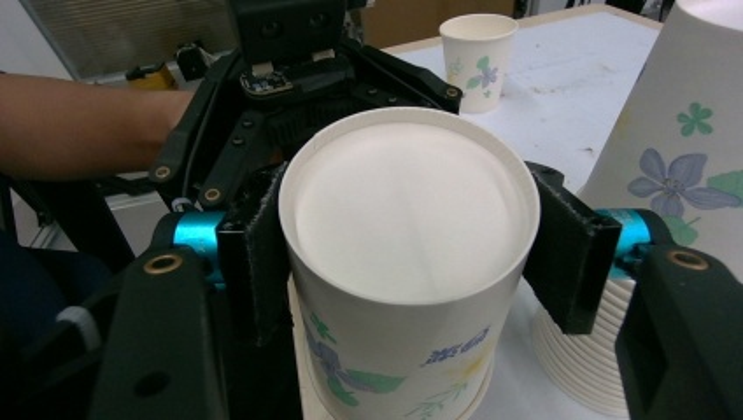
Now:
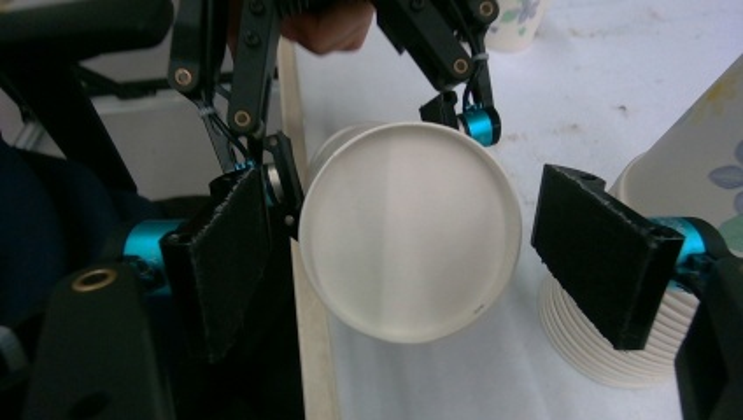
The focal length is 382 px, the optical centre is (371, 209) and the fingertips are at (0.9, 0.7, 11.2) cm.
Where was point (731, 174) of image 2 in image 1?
[643, 184]
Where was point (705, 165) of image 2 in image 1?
[624, 180]
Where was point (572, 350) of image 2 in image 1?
[567, 380]
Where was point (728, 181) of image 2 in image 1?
[642, 190]
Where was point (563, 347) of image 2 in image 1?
[560, 379]
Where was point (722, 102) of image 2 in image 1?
[622, 127]
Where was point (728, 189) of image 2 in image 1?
[643, 198]
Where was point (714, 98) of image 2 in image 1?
[617, 125]
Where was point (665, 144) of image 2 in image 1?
[598, 168]
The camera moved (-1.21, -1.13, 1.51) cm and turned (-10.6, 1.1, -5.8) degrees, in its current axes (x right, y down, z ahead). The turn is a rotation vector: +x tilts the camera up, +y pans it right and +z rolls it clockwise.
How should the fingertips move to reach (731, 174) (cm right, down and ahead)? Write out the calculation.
In image 1: (643, 184)
Lens distortion: small
With the camera's turn undone = (643, 184) rotated by (10.6, -1.1, 5.8) degrees = (643, 140)
Parallax in x = 643 - 731 = -88 px
Pixels from centre = 643 - 371 = 272 px
Depth = (focal length × move right - pixels from centre × move ahead) / parallax = (382 × (-1.21) - 272 × 1.51) / (-88) = (-462.22 - 410.72) / (-88) = -872.94 / (-88) = 9.9 cm
Right of the camera = (x - centre x) × depth / focal length = (731 - 371) × 9.9 / 382 = 9.3 cm
Down from the camera = (y - centre y) × depth / focal length = (174 - 209) × 9.9 / 382 = -0.9 cm
From the fingertips = (right, down, depth) - fingertips = (9.3, -0.9, 9.9) - (0.9, 0.7, 11.2) = (8.4, -1.6, -1.3) cm
Would the fingertips close on that exact spot? no
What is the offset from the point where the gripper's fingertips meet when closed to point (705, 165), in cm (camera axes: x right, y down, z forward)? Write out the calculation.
In image 1: (624, 180)
Lens distortion: small
With the camera's turn undone = (624, 180) rotated by (10.6, -1.1, 5.8) degrees = (625, 134)
Parallax in x = 625 - 705 = -80 px
Pixels from centre = 625 - 371 = 254 px
Depth = (focal length × move right - pixels from centre × move ahead) / parallax = (382 × (-1.21) - 254 × 1.51) / (-80) = (-462.22 - 383.54) / (-80) = -845.76 / (-80) = 10.6 cm
Right of the camera = (x - centre x) × depth / focal length = (705 - 371) × 10.6 / 382 = 9.3 cm
Down from the camera = (y - centre y) × depth / focal length = (165 - 209) × 10.6 / 382 = -1.2 cm
From the fingertips = (right, down, depth) - fingertips = (9.3, -1.2, 10.6) - (0.9, 0.7, 11.2) = (8.4, -1.9, -0.6) cm
Would the fingertips close on that exact spot? no
